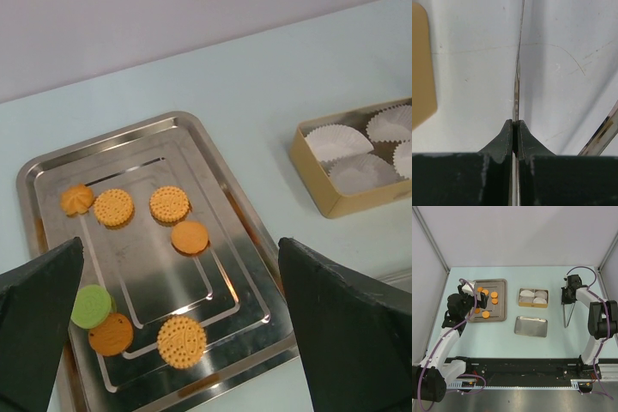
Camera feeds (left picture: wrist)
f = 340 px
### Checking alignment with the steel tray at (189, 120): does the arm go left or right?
Right.

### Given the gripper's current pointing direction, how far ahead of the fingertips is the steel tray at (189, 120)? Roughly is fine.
12 in.

